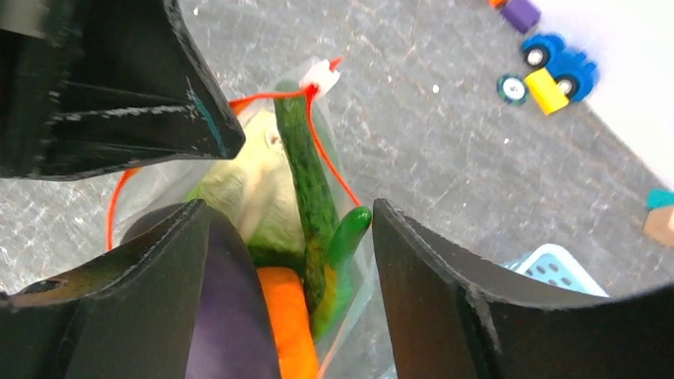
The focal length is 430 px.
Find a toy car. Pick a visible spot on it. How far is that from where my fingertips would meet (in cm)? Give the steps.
Where the fingertips would meet: pixel (290, 205), depth ≈ 15.0 cm
Toy car: pixel (547, 53), depth ≈ 49.8 cm
Forward = object depth - fingertip depth = 49.8 - 15.0 = 34.8 cm
Right of the fingertips ≈ 29.9 cm
Down from the fingertips ≈ -14.0 cm
Straight-line distance = √(forward² + right² + down²) = √(34.8² + 29.9² + (-14.0)²) = 48.0 cm
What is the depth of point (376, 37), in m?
0.500
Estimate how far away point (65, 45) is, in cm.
9.6
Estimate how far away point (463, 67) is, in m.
0.502
